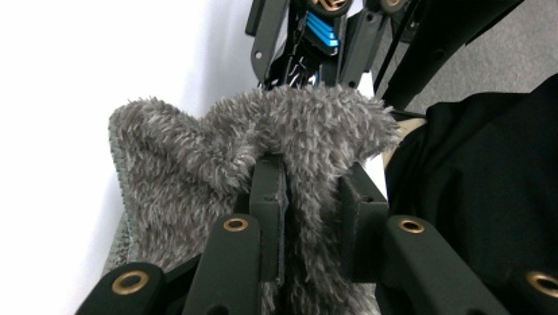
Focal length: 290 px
Point (415, 156) is how far from the camera, in millimetres?
322mm
Where along the depth axis is point (479, 259), counting from the camera, in millimetres?
242mm
From this vantage point, how far off is point (28, 202), in millimetres?
155mm
From where the camera stands, is point (37, 299) or point (54, 154) closer?
point (37, 299)
quick q: point (166, 253) farther from cam than point (411, 232)? Reply YES or NO.
YES
